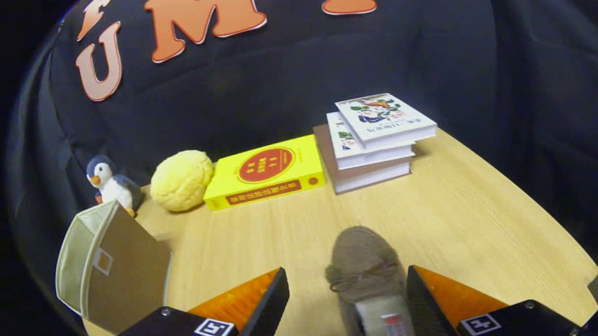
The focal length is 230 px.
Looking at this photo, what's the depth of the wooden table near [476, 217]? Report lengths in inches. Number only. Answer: 11.2
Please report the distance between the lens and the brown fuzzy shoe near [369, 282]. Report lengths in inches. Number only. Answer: 7.5
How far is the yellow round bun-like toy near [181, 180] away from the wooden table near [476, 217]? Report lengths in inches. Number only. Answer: 22.2
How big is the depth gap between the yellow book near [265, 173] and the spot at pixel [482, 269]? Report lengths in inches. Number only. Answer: 11.4
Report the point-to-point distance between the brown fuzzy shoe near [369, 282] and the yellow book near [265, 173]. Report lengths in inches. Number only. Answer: 13.7
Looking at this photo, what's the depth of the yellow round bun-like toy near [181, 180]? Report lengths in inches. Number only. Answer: 18.2
